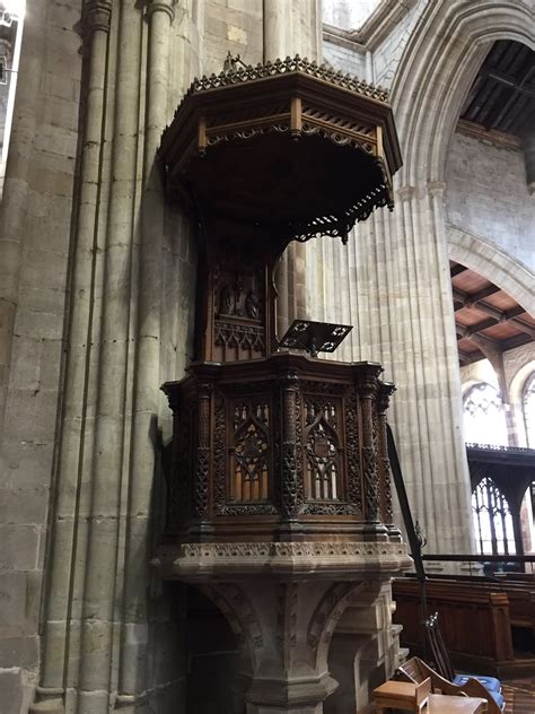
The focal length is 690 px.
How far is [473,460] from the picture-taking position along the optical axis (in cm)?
1659

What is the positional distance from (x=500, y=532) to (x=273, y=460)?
20724 mm

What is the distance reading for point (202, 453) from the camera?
3.80 metres

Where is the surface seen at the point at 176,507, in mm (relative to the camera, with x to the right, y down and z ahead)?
(-525, 871, 3990)

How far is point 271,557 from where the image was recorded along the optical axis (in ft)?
11.3

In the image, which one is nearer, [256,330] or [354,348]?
[256,330]

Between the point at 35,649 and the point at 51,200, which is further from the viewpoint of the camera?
the point at 51,200

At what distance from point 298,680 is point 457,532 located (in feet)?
31.3

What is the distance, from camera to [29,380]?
4.54m

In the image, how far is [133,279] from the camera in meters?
4.68

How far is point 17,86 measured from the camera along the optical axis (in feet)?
16.7

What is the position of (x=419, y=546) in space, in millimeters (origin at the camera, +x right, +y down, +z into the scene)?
(1092, 1360, 4965)

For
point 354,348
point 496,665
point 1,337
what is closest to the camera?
point 1,337

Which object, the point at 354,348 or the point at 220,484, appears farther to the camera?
the point at 354,348

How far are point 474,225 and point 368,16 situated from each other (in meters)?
5.62

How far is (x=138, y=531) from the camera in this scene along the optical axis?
163 inches

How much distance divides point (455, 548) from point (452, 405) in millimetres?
2632

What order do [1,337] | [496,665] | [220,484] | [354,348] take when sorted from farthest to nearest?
[354,348] > [496,665] > [1,337] > [220,484]

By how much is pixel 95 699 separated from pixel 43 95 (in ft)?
13.7

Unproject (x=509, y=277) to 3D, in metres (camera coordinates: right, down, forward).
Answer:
(6.18, -2.03, 17.62)

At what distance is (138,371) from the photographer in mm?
4434

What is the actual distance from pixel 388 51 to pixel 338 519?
13848mm

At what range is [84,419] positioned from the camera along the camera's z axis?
14.5ft
